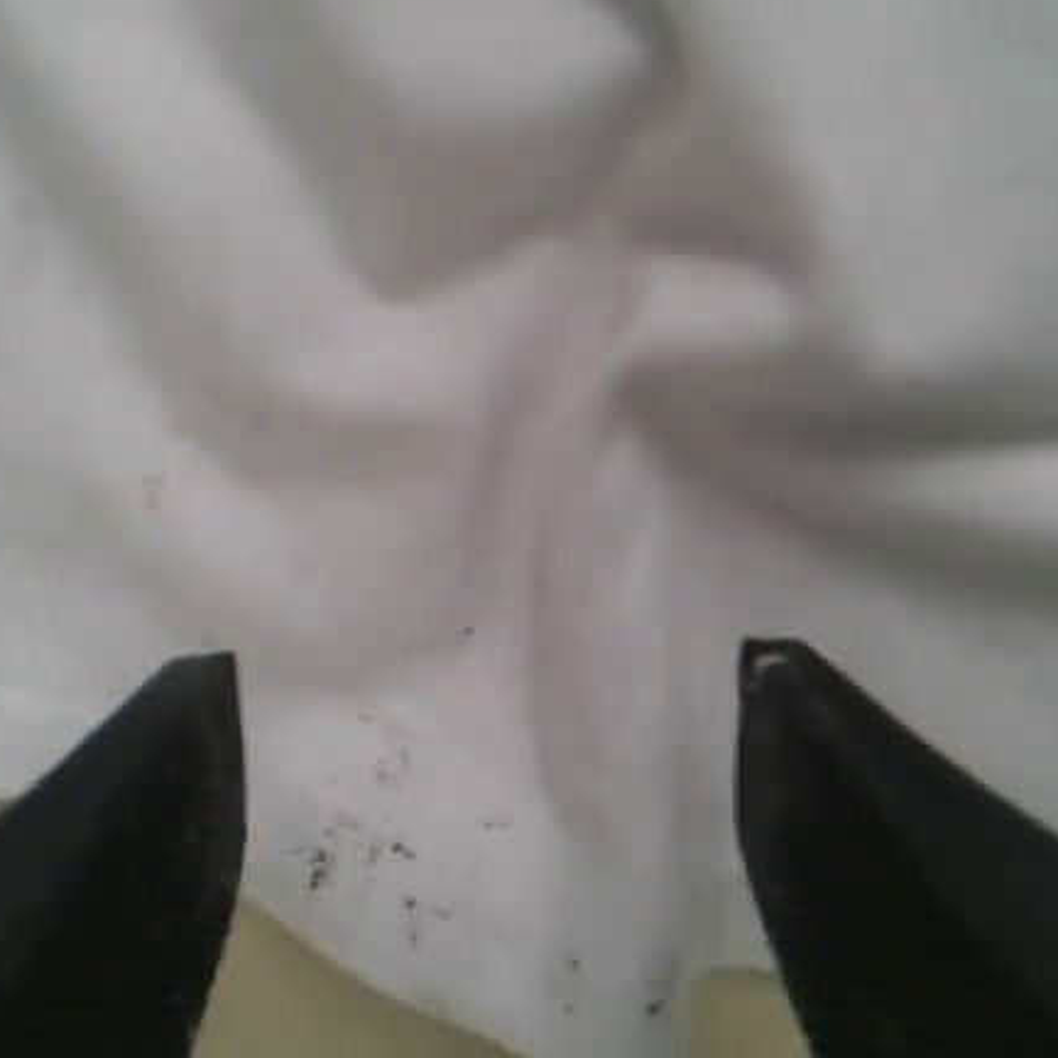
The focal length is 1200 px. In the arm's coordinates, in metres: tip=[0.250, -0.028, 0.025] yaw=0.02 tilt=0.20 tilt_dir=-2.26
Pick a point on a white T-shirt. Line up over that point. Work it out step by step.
White T-shirt: pixel (466, 304)
Spot straight below the gripper: (523, 517)
Offset right in the picture ≈ -0.007 m
Offset up in the picture ≈ 0.029 m
Picture right, in the arm's axes = (cos(yaw), sin(yaw)) = (cos(0.02), sin(0.02)) = (1.000, 0.020)
Picture up, in the arm's axes = (-sin(yaw), cos(yaw)) = (-0.020, 1.000)
Move = offset right × picture right + offset up × picture up = -0.007 × (1.000, 0.020) + 0.029 × (-0.020, 1.000) = (-0.008, 0.029) m
New position = tip + move = (0.250, -0.028) + (-0.008, 0.029) = (0.242, 0.001) m
Distance to move = √((-0.008)² + 0.029²) = 0.030 m
Lined up to begin with (within 0.02 m)? 0.030 ≥ 0.02, so no
